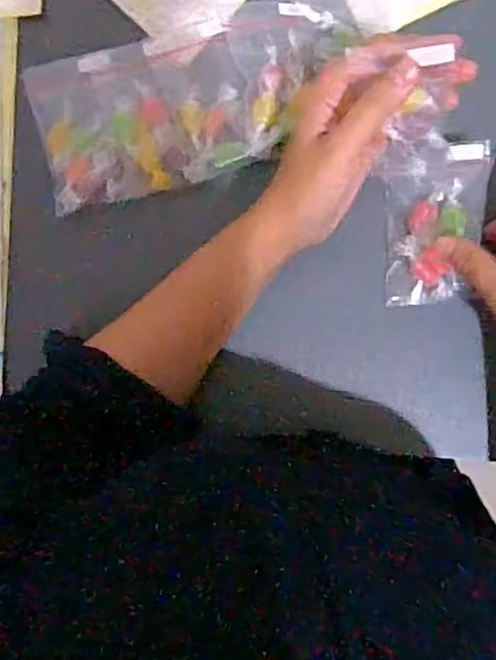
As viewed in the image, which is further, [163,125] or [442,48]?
[163,125]

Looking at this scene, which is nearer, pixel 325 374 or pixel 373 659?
pixel 373 659

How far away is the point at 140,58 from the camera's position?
405 mm

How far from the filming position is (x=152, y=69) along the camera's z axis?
0.402 m

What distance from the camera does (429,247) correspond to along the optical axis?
38.6cm

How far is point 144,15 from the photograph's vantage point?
411 mm

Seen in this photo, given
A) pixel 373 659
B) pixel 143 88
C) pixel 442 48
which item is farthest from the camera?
pixel 143 88

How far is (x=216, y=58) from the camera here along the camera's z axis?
401 mm

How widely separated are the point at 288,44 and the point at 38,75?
16.1cm

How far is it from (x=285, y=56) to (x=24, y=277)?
0.709 feet

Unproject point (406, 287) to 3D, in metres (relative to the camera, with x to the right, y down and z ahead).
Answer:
(0.098, -0.026, 0.396)

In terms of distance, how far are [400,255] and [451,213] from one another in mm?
37

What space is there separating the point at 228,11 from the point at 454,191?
0.182m

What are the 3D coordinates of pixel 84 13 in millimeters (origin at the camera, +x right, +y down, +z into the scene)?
(-106, -204, 411)

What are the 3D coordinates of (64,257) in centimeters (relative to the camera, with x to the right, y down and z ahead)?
(-11.9, -4.7, 40.2)

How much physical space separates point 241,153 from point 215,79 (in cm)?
5.1

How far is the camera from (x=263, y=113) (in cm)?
39.0

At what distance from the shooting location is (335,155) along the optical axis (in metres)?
0.316

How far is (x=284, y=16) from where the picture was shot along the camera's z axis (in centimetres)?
40.3

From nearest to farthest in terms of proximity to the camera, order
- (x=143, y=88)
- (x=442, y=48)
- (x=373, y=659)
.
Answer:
(x=442, y=48)
(x=373, y=659)
(x=143, y=88)

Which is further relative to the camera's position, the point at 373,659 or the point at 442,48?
the point at 373,659

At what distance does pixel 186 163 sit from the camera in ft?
1.297

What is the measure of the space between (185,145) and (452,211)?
0.167 m
